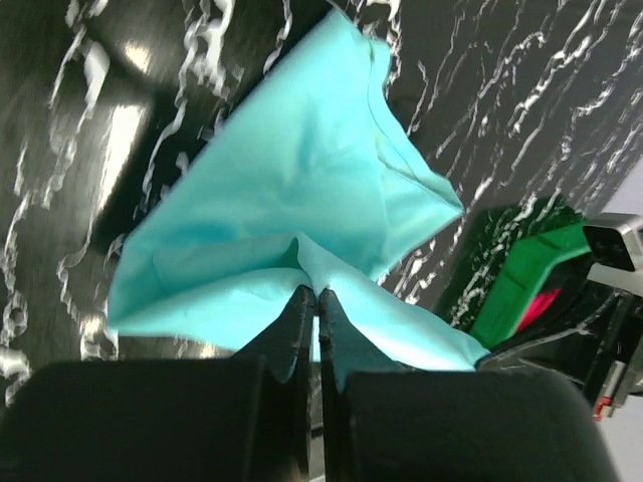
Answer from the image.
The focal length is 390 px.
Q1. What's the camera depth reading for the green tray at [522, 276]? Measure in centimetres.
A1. 53.0

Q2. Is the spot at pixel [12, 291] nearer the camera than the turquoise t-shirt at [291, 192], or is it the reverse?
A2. spot at pixel [12, 291]

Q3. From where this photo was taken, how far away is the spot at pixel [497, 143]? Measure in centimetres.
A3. 39.4

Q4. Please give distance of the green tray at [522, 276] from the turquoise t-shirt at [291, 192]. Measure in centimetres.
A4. 39.1

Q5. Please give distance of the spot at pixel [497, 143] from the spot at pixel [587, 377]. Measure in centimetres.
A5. 22.8

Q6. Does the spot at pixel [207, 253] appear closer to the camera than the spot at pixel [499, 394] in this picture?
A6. nope

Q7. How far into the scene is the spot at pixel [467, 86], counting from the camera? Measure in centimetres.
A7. 32.8

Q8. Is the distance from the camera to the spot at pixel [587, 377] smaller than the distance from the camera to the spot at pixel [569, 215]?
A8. yep

